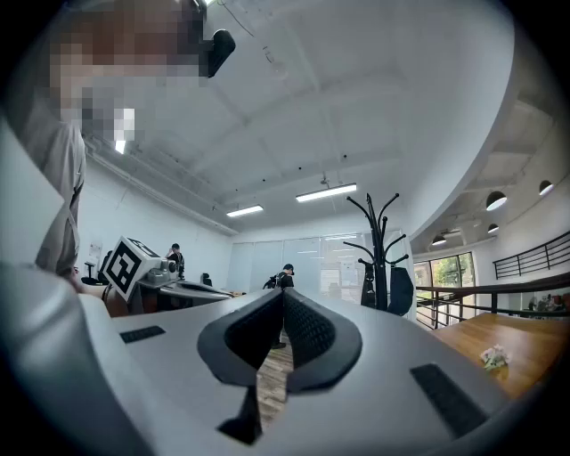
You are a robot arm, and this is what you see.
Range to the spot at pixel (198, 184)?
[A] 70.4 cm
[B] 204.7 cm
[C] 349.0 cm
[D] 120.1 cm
C
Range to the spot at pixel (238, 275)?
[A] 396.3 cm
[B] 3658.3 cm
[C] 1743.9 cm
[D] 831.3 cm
A
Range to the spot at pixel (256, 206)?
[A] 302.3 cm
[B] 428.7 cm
A
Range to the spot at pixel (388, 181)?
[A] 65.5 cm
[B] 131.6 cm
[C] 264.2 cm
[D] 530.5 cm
C
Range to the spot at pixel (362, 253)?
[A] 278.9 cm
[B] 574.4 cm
A
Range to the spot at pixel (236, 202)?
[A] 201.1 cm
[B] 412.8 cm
B
